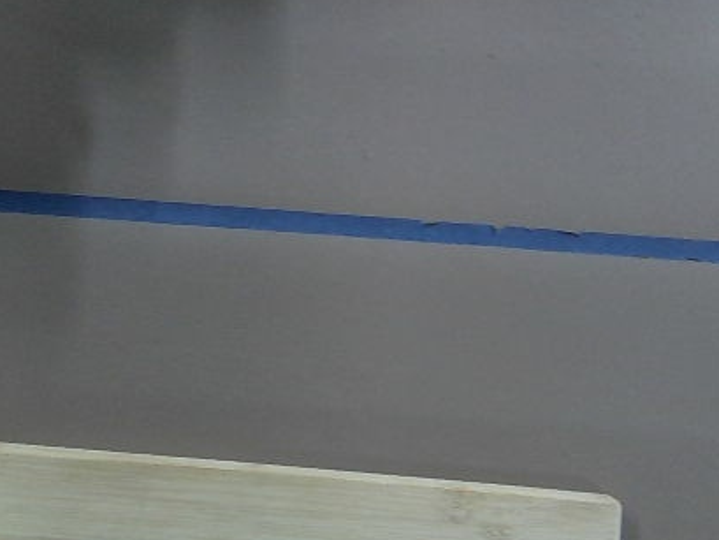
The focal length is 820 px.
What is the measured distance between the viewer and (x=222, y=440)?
35.5cm

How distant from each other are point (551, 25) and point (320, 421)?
20.5 centimetres

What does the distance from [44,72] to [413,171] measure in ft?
0.566

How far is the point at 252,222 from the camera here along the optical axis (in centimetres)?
36.9

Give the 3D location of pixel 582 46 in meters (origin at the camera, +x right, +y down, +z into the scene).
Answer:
(0.101, -0.100, 0.374)

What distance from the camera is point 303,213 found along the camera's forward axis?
369 millimetres

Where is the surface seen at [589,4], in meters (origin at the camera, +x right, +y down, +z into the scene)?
(0.104, -0.120, 0.376)

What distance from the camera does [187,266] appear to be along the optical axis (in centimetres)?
36.7

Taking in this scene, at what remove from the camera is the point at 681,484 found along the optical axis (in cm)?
34.5

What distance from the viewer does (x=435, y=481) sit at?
34.3cm

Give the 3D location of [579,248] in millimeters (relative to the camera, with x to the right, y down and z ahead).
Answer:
(98, -9, 362)

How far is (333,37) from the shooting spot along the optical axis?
1.244 ft

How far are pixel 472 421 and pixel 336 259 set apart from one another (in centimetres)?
9.3

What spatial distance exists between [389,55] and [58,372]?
0.203 meters

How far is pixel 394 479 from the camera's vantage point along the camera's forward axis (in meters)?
0.338

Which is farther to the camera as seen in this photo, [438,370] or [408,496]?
[438,370]

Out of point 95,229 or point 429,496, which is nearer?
point 429,496

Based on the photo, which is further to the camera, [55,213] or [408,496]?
[55,213]

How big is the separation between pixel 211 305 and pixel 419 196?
0.104 metres

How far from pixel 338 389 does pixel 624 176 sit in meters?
0.159

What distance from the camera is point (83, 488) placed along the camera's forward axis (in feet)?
1.116
